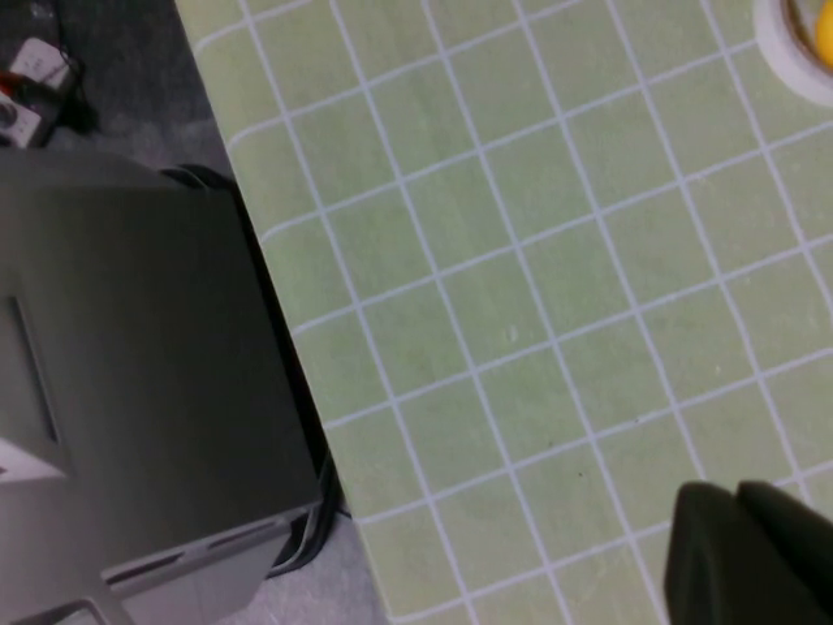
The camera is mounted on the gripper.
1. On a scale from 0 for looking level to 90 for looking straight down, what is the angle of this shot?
86 degrees
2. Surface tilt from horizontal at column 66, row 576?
64 degrees
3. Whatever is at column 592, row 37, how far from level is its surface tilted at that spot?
0 degrees
